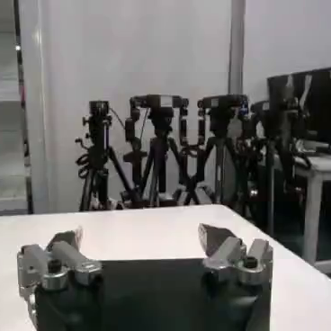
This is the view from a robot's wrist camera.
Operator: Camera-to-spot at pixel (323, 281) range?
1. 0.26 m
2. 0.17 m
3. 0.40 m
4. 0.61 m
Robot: 3
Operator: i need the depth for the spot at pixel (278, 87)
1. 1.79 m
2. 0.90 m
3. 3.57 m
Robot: 1
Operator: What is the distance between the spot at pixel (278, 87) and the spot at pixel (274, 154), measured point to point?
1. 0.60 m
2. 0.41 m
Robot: 1
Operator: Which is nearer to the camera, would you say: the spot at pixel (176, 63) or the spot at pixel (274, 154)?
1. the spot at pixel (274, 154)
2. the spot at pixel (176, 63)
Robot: 1
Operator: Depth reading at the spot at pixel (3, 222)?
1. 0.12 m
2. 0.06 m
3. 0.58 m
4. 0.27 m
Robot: 3
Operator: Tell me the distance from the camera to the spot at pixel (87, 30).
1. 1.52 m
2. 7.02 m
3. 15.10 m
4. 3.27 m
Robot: 1
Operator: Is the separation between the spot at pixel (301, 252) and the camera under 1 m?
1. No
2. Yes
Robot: 1
